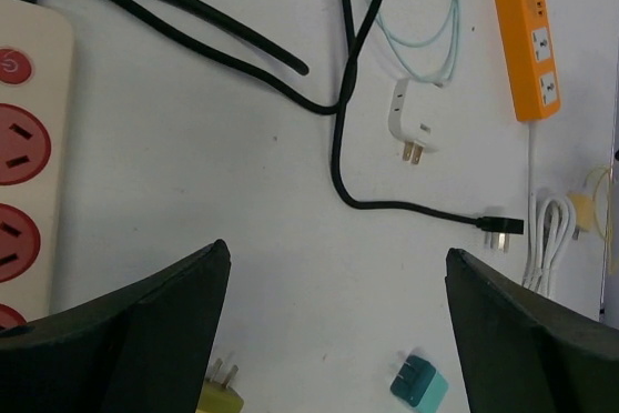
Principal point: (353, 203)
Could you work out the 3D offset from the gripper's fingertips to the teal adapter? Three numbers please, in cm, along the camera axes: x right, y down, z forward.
(6.7, 14.8, 24.6)
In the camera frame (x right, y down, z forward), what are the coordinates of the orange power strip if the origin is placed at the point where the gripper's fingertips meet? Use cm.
(18.3, -22.5, 30.3)
